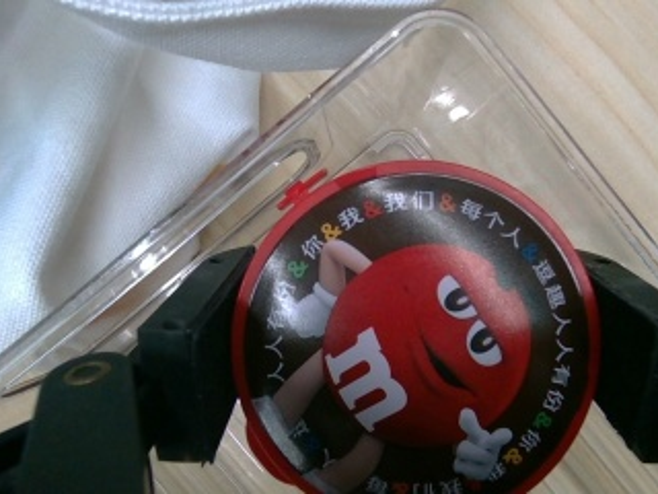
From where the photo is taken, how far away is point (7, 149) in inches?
4.02

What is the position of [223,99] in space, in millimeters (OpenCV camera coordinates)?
(-30, -42, 131)

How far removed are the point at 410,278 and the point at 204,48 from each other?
2.38 inches

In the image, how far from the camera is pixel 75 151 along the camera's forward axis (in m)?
0.10

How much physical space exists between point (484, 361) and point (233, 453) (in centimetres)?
11.7

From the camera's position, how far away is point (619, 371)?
71 mm

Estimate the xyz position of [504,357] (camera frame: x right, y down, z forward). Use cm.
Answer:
(2.9, 1.8, 7.1)

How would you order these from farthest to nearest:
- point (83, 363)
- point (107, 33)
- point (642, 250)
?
1. point (642, 250)
2. point (107, 33)
3. point (83, 363)

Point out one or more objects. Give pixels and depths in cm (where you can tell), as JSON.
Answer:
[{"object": "bag cloth", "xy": [54, 175], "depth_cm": 10.0}, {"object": "round candy tub", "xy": [414, 334], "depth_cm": 7.2}, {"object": "clear tray", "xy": [424, 87]}]

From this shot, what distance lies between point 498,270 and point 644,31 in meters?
0.14

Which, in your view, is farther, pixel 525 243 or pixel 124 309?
pixel 124 309

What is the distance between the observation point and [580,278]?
0.232 ft

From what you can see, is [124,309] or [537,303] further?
[124,309]

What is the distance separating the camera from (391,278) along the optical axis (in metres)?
0.07

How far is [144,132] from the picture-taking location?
12.0cm

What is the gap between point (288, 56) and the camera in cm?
10.0

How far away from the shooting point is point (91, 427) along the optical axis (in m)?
0.06

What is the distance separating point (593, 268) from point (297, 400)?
6.1cm
